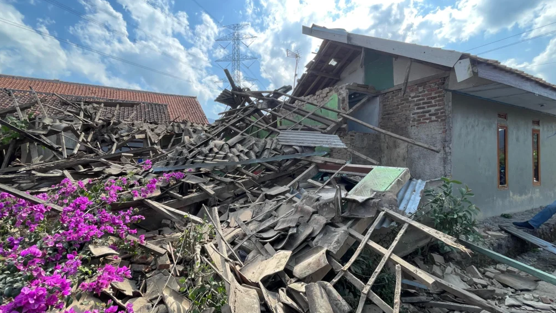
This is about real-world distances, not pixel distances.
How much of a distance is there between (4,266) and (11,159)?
6247mm

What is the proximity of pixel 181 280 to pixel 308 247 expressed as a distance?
139 centimetres

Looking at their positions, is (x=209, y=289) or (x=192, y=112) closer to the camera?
(x=209, y=289)

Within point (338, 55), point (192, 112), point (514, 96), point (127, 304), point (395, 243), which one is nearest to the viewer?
point (127, 304)

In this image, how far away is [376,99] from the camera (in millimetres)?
7384

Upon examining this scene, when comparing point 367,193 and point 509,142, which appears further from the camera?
point 509,142

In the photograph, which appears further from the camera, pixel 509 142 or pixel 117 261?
pixel 509 142

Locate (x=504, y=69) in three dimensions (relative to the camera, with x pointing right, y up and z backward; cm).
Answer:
(415, 159, -466)

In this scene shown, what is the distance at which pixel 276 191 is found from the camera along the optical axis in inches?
192

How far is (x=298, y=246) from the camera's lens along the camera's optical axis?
9.86 ft

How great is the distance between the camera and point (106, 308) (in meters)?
2.18

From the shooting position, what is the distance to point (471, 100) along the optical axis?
6.06 metres

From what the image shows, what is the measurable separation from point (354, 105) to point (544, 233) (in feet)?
17.8

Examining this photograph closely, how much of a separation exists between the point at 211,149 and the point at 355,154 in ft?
11.4

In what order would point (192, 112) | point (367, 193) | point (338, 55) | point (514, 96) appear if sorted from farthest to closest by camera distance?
point (192, 112), point (338, 55), point (514, 96), point (367, 193)

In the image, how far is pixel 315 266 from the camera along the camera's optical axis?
256 cm

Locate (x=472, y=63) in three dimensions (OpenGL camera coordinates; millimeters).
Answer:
(3396, 1628, -4450)

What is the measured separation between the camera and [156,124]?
1060 centimetres

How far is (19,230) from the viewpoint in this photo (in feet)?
9.83

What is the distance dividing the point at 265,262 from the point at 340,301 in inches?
34.9

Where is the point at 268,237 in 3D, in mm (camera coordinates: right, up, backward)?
(-114, -1020, -3250)

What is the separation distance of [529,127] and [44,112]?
13996mm

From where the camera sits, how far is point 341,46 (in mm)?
7924
